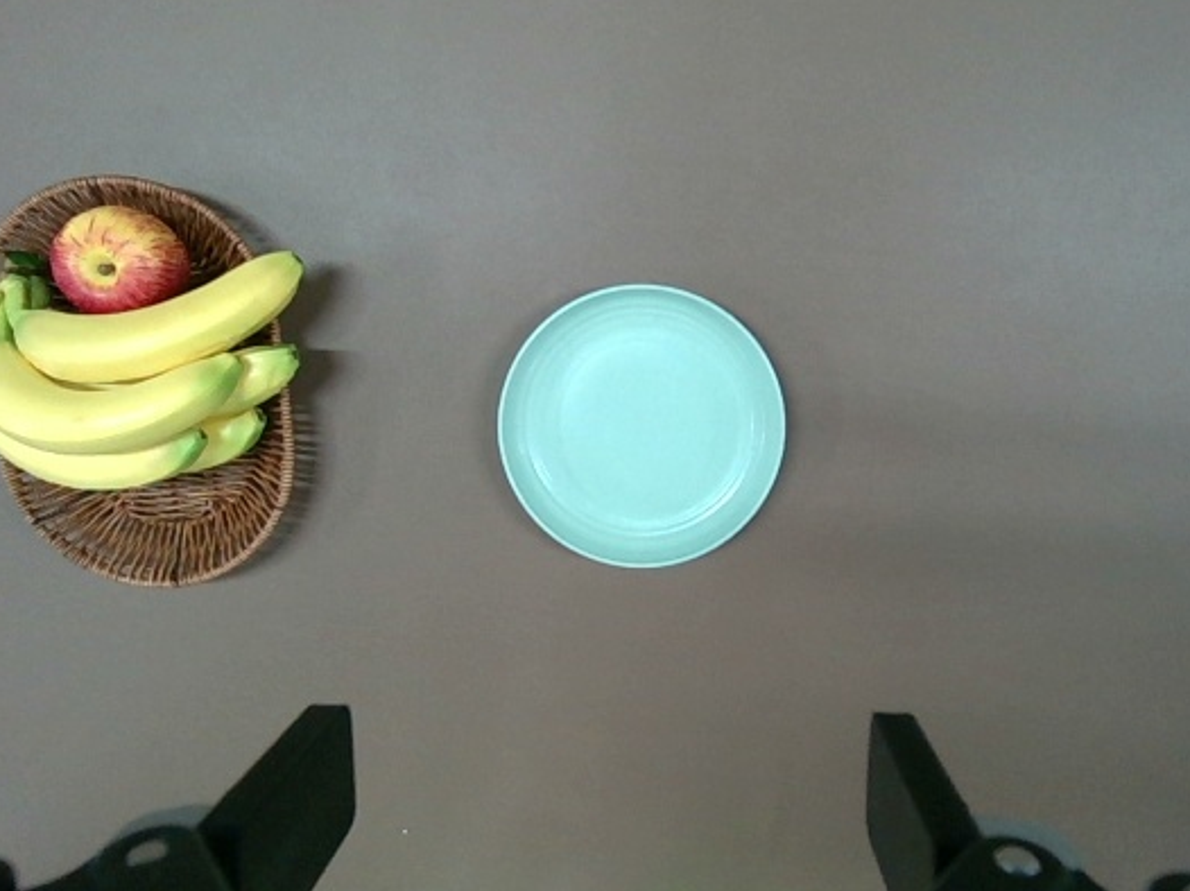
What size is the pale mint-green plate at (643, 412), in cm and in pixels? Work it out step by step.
Physical span ~ 19.8 cm
Opposite edges: (498, 426), (783, 426)
Apparent span = 783 - 498 = 285 px
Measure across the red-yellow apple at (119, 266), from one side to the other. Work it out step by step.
Physical span ~ 6.4 cm
Opposite edges: (119, 206), (119, 310)
Apparent span = 310 - 206 = 104 px
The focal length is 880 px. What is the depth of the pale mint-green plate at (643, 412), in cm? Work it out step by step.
Depth = focal length * physical span / apparent span = 880 * 19.8 / 285 = 61.1 cm
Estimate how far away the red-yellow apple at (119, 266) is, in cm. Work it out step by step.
Depth = focal length * physical span / apparent span = 880 * 6.4 / 104 = 54.2 cm
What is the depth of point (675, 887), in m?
0.691
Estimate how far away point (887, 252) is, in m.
0.614
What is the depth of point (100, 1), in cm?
57.8
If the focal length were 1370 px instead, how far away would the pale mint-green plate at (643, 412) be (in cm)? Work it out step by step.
Depth = focal length * physical span / apparent span = 1370 * 19.8 / 285 = 95.2 cm
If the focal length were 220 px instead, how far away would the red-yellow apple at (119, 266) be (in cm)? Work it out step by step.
Depth = focal length * physical span / apparent span = 220 * 6.4 / 104 = 13.5 cm
